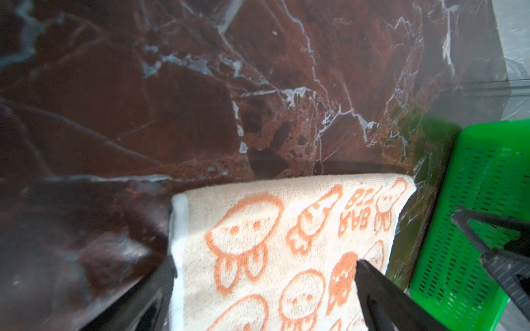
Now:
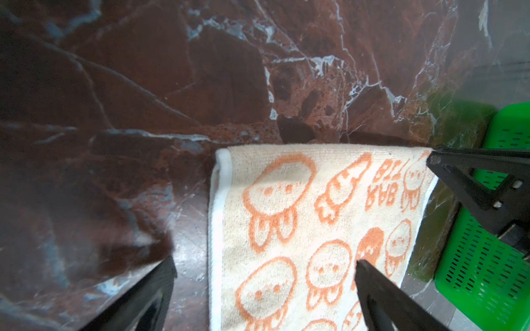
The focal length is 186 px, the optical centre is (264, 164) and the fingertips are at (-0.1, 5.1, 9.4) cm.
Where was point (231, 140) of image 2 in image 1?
[196, 177]
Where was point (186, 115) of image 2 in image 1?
[143, 156]
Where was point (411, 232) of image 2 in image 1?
[384, 251]
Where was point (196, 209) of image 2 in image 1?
[157, 252]
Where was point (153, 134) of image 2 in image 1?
[103, 178]
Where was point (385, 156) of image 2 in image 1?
[357, 186]
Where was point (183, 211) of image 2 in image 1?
[142, 256]
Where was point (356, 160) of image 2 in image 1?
[326, 193]
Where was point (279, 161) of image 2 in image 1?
[242, 204]
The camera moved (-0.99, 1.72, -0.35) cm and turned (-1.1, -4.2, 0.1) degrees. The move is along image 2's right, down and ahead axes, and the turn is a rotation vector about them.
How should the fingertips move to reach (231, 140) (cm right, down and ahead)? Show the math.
In image 1: (196, 177)
Lens distortion: small
Corrected for the turn = (196, 177) rotated by (1.1, 4.2, -0.1) degrees = (211, 173)
Disparity in y = 173 − 140 = 33 px
Pixels from centre = 173 − 164 = 9 px
Depth = (focal length × move down − pixels from centre × move ahead) ÷ disparity = (186 × 1.72 − 9 × (-0.35)) ÷ 33 = (319.92 − (-3.15)) ÷ 33 = 323.07 ÷ 33 = 9.8 cm
Right of the camera = (x − centre x) × depth ÷ focal length = (231 − 264) × 9.8 ÷ 186 = -1.7 cm
Down from the camera = (y − centre y) × depth ÷ focal length = (140 − 164) × 9.8 ÷ 186 = -1.3 cm
From the fingertips = (right, down, depth) − fingertips = (-1.7, -1.3, 9.8) − (-0.1, 5.1, 9.4) = (-1.6, -6.4, 0.4) cm
If I closed now, would that point be between the fingertips? no
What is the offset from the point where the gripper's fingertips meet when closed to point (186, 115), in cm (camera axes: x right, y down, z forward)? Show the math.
In image 1: (143, 156)
Lens distortion: small, but non-square pixels can throw off triangulation
Depth ≈ 9.1 cm
Right of the camera ≈ -3.8 cm
Down from the camera ≈ -2.2 cm
From the fingertips = (right, down, depth) − fingertips = (-3.8, -2.2, 9.1) − (-0.1, 5.1, 9.4) = (-3.7, -7.3, -0.3) cm
If I closed now, would that point be between the fingertips? no
